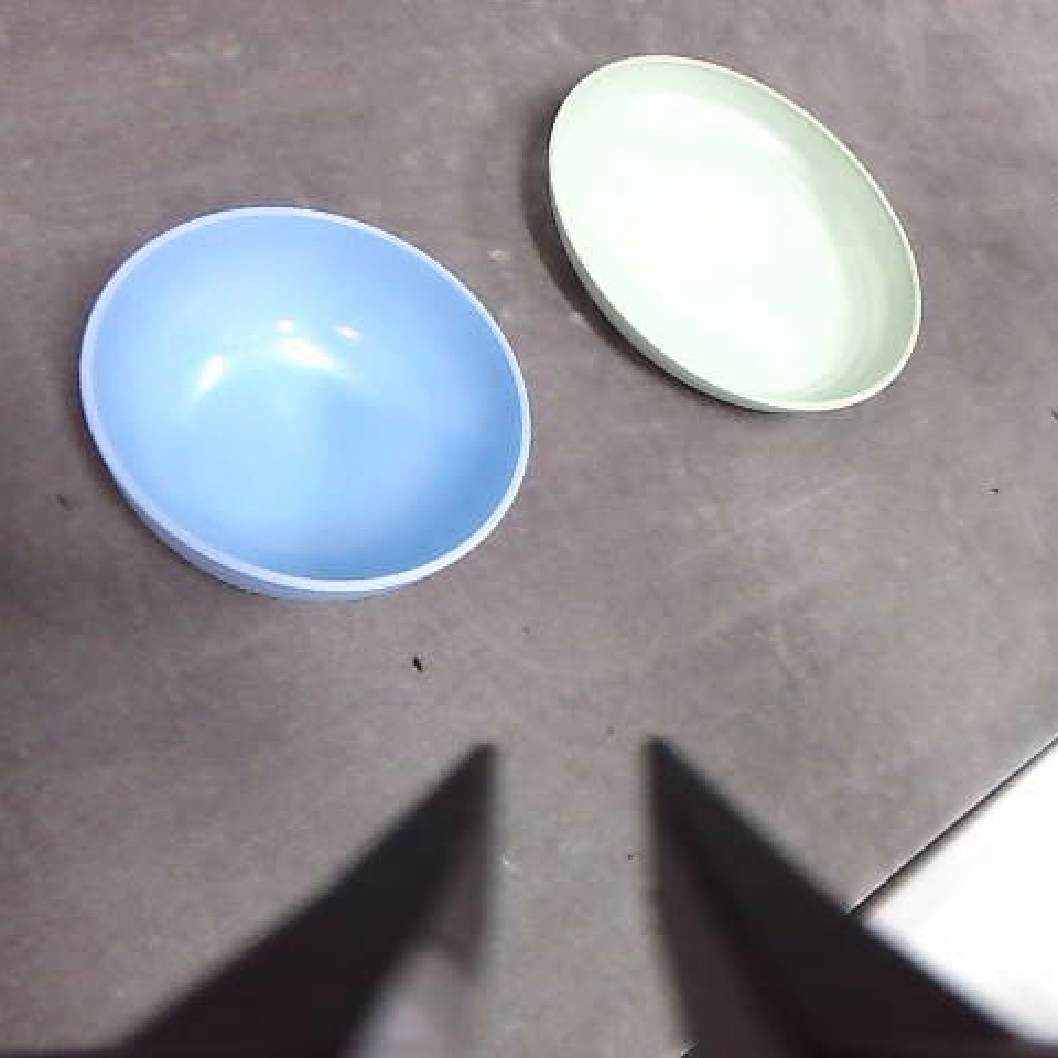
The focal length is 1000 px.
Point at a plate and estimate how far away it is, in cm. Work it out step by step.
Position in the image: (732, 232)
Edges: (578, 85), (882, 389)
Size in the image = √((882 − 578)² + (389 − 85)²) = 430 px
Physical size ≈ 19.8 cm
Distance from the camera = focal length × physical size ÷ size in the image = 1000 × 19.8 ÷ 430 = 46.0 cm
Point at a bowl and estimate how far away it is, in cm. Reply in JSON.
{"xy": [305, 402], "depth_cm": 35.4}
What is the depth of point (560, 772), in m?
0.35
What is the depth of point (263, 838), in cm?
30.2
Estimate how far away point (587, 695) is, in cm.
36.5
